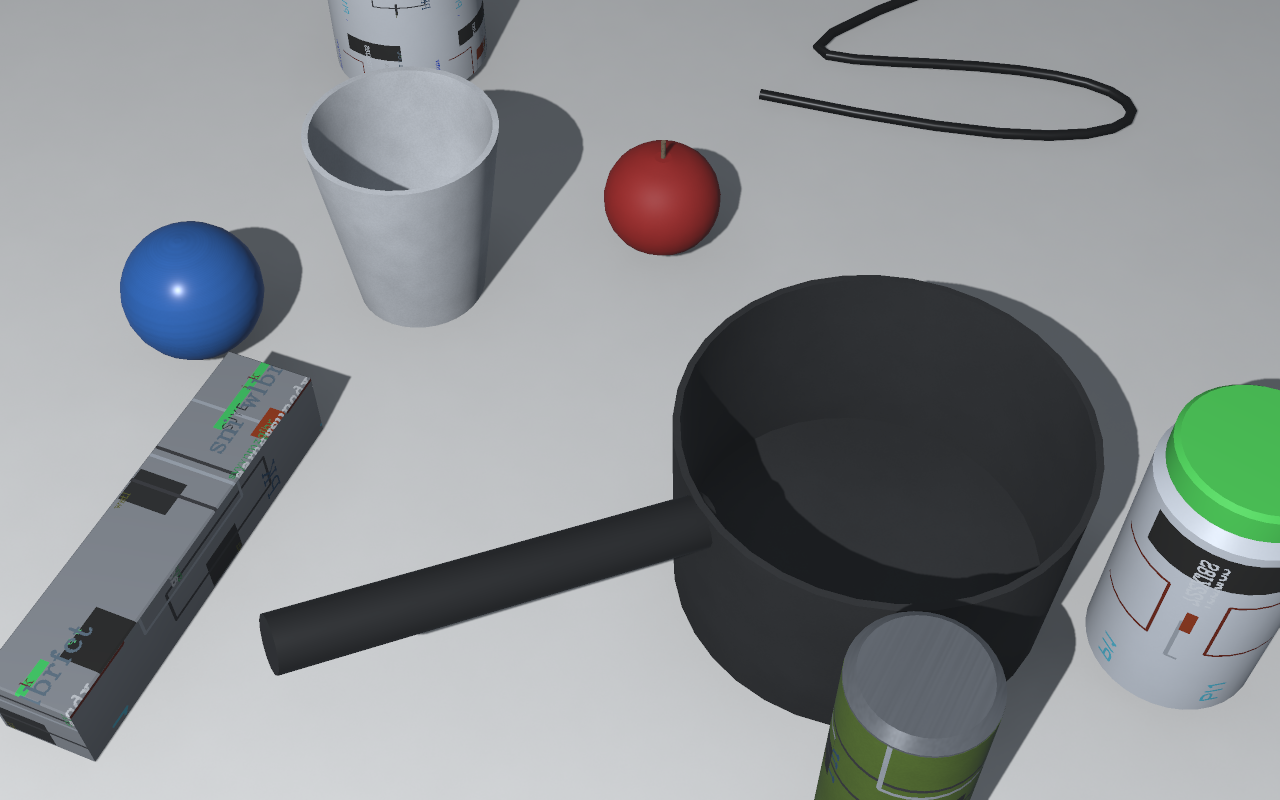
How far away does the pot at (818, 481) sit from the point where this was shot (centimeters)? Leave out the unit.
70.4
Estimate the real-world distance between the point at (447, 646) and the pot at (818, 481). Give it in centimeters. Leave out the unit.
18.5
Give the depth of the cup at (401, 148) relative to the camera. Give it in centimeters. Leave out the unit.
76.7
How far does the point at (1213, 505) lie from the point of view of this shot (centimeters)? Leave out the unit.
54.0
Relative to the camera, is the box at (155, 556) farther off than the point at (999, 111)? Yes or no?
no
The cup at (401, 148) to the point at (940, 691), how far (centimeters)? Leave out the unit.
41.5
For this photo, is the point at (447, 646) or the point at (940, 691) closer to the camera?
point at (940, 691)
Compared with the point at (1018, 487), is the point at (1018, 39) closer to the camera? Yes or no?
no
